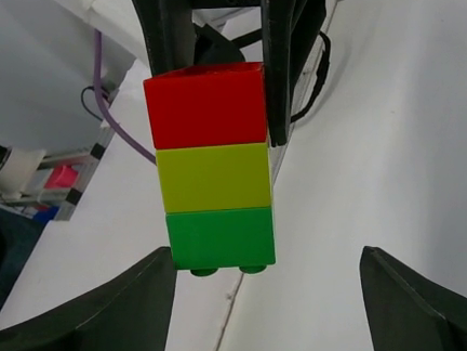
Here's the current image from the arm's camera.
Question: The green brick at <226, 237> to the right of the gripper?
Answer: No

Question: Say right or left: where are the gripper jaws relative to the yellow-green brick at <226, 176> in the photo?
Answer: Right

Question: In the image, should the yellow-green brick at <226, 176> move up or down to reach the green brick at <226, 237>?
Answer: Down

